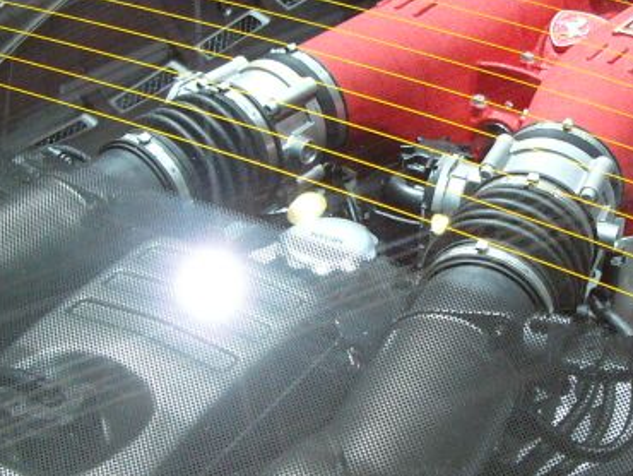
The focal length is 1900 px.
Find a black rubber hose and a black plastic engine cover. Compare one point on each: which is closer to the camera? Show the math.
Black rubber hose: pixel (199, 153), depth: about 168.7 cm
Black plastic engine cover: pixel (168, 375), depth: about 146.5 cm
Comparison: 146.5 < 168.7
Answer: black plastic engine cover
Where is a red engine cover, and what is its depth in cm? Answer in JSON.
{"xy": [452, 45], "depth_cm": 179.3}
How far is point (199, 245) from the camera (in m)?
1.561
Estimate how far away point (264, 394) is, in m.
1.448
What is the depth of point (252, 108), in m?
1.731
